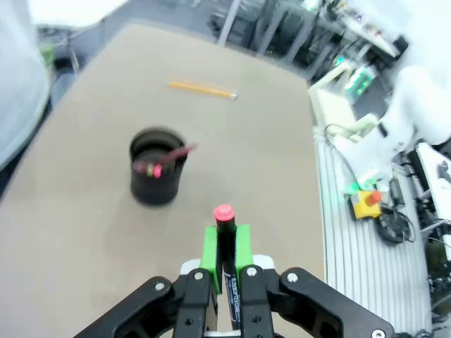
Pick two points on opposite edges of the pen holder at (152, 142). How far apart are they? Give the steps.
Actual size ≈ 12.2 cm
Edge pixels: (158, 127), (158, 204)
Apparent size = 204 - 127 = 77 px
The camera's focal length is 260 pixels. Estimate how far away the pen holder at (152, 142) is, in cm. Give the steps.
Depth = focal length · actual size / apparent size = 260 · 12.2 / 77 = 41.2 cm
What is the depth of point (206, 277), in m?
0.103
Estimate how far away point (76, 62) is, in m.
1.652
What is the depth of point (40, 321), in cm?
25.6
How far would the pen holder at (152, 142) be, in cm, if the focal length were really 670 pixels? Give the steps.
Depth = focal length · actual size / apparent size = 670 · 12.2 / 77 = 106.2 cm
